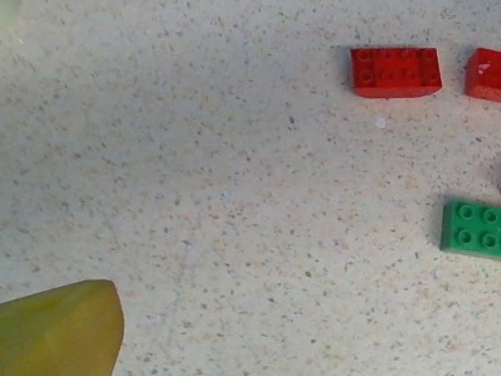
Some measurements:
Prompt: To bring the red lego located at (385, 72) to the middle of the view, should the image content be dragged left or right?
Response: left

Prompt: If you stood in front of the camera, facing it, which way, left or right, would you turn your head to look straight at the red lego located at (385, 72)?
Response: left

